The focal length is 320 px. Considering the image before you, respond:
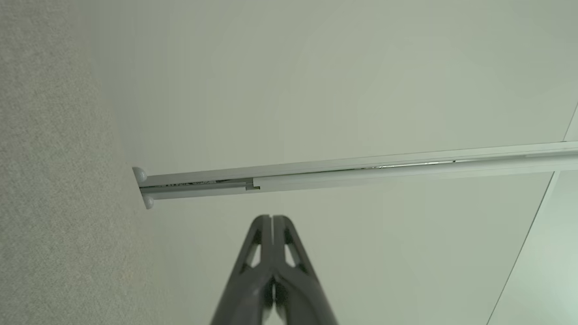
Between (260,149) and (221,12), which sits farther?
(260,149)

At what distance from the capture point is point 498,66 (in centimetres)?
69.7

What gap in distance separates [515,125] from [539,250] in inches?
18.67

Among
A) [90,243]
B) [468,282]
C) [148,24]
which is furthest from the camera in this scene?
[468,282]

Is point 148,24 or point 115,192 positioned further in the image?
point 148,24

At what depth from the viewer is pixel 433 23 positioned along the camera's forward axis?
25.47 inches

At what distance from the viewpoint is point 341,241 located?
850 millimetres

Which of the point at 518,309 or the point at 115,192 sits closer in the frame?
the point at 115,192

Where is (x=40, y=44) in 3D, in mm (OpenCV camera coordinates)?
(-183, -87, 234)

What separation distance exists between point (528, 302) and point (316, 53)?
3.509 ft

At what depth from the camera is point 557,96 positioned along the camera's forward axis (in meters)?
0.727

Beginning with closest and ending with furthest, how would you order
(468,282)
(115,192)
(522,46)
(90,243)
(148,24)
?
(90,243)
(115,192)
(148,24)
(522,46)
(468,282)

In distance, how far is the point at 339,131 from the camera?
0.725m

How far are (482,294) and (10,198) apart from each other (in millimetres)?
1213

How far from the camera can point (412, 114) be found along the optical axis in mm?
723

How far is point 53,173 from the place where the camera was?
22.1 centimetres

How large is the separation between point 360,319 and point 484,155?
614 mm

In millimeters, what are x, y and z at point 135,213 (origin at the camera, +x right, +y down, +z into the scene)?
(-174, 57, 353)

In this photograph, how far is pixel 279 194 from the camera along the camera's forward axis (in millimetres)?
771

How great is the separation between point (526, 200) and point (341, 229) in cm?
51.4

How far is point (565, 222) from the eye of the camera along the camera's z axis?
918 mm

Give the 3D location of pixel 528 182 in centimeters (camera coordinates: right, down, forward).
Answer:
(62.5, 5.1, 83.7)

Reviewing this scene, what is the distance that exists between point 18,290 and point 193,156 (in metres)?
0.554
